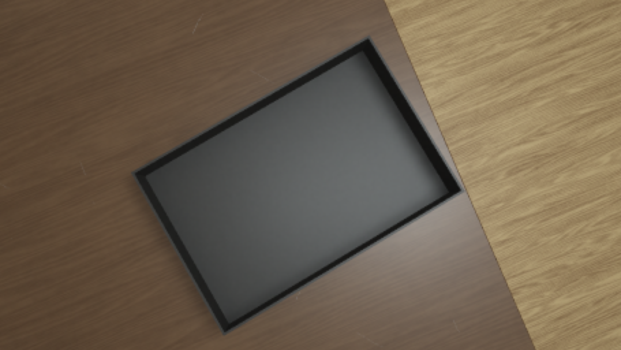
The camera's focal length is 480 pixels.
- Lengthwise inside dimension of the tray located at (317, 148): 0.328 metres
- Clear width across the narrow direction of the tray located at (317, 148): 0.217 metres
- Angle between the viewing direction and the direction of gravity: 5 degrees
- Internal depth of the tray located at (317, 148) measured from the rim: 0.045 metres
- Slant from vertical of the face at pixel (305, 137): 90 degrees
